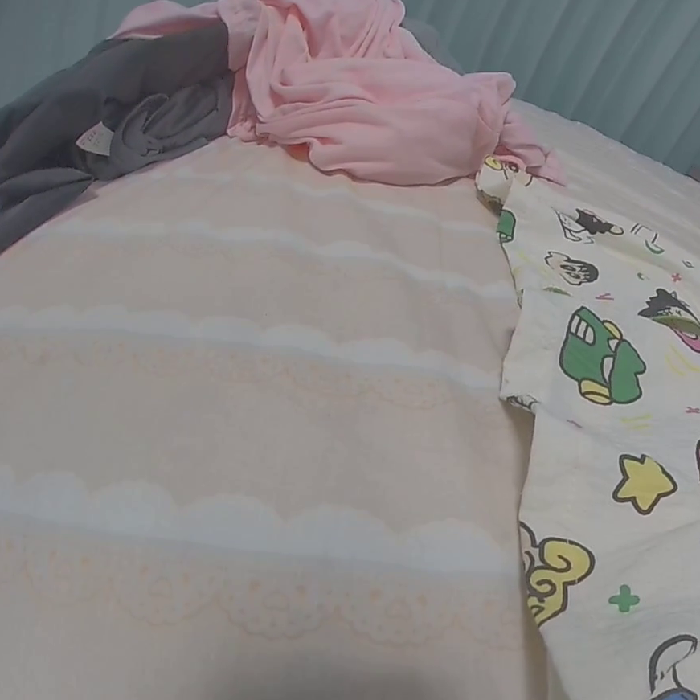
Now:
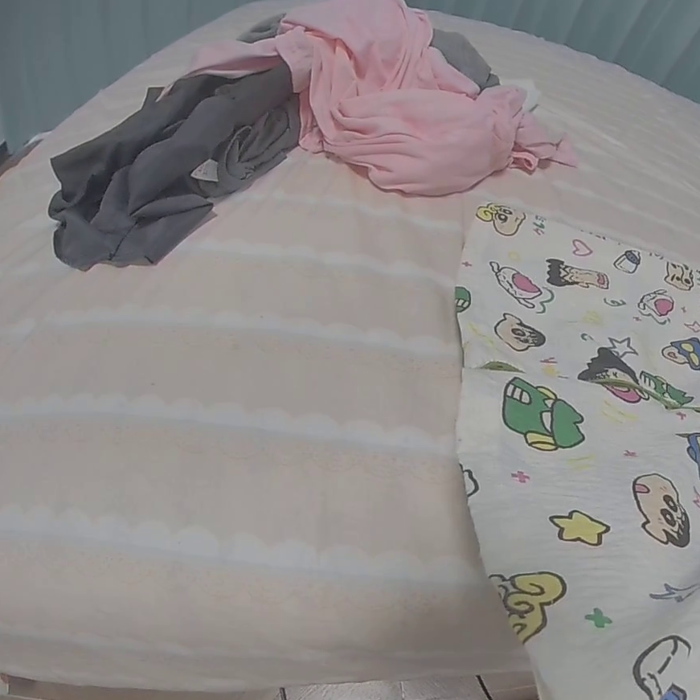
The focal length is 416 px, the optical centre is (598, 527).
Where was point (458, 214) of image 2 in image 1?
[428, 202]
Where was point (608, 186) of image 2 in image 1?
[605, 207]
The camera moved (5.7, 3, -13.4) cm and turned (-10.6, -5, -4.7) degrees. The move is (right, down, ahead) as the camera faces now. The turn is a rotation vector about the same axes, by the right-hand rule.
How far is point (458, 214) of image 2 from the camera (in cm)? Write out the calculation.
In image 1: (428, 202)
Lens distortion: too large to triangulate
Depth ≈ 31.9 cm
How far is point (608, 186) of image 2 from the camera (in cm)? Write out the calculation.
In image 1: (605, 207)
Lens distortion: too large to triangulate
Depth ≈ 44.4 cm
